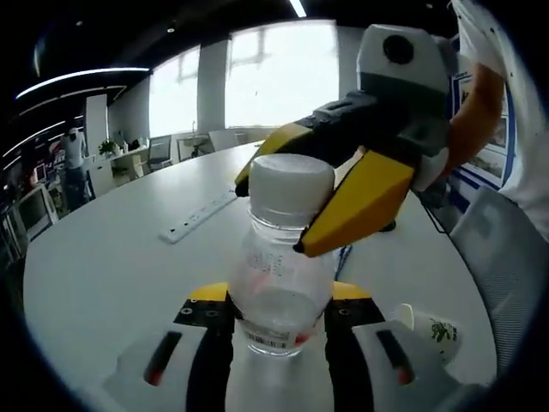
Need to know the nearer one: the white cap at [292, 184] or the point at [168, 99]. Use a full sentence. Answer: Of the point at [168, 99] and the white cap at [292, 184], the one nearer the lens is the white cap at [292, 184].
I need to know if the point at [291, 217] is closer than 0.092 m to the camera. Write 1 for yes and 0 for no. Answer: 1
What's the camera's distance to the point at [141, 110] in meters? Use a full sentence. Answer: Looking through the camera, the point at [141, 110] is about 3.096 m away.
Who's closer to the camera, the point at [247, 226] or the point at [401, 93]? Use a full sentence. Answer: Of the point at [247, 226] and the point at [401, 93], the shallower in depth is the point at [401, 93].
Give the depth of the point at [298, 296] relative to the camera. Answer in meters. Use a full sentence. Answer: The camera's distance to the point at [298, 296] comes out to 0.074 m.
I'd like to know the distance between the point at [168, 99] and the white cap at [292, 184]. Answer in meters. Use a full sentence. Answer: The distance of the point at [168, 99] from the white cap at [292, 184] is about 4.301 m.
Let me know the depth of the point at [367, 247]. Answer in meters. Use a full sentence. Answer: The depth at the point at [367, 247] is 0.294 m.
